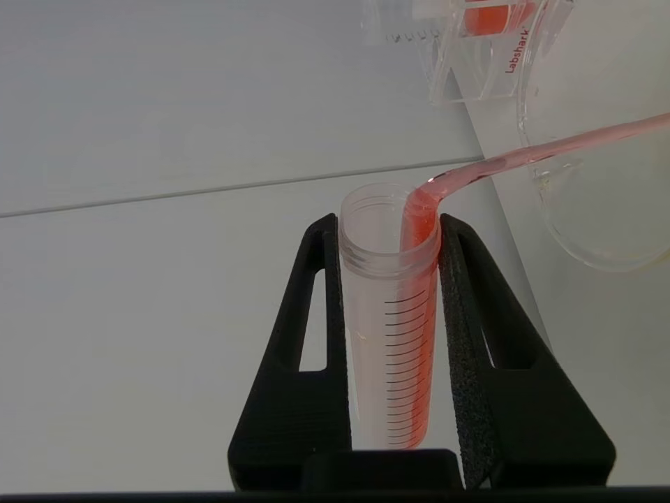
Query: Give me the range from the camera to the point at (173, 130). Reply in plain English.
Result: Along the camera's viewing axis, the point at (173, 130) is 44.5 centimetres out.
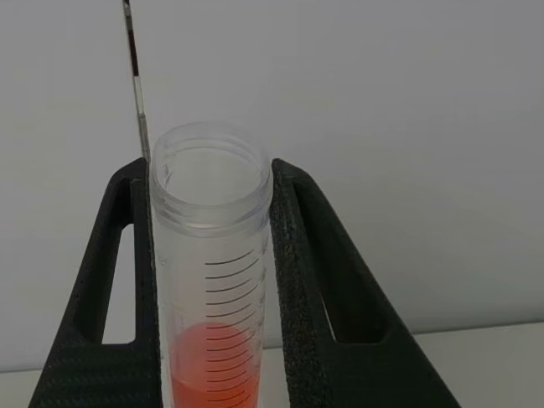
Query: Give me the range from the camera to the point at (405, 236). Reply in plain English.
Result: Along the camera's viewing axis, the point at (405, 236) is 40.0 centimetres out.
